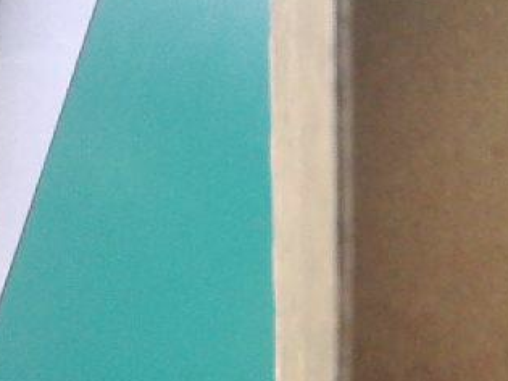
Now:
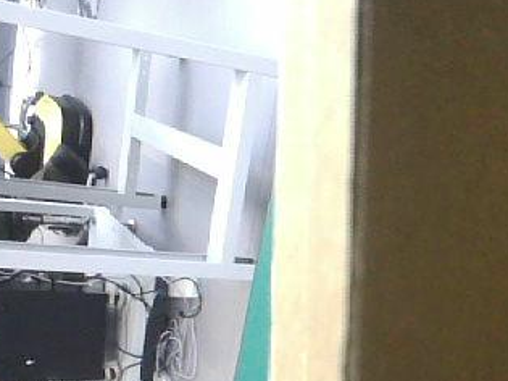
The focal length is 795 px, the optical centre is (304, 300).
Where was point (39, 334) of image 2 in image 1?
out of view
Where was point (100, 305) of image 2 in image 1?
out of view
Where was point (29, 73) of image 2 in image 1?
out of view
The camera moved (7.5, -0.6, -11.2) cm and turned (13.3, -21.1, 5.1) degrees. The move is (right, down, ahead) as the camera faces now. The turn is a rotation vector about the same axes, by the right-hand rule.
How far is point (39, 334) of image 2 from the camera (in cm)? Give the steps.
Match in image 1: out of view, so can't triangulate
Estimated depth ≈ 275.0 cm
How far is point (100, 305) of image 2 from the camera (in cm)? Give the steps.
Match in image 1: out of view, so can't triangulate
Estimated depth ≈ 280.9 cm
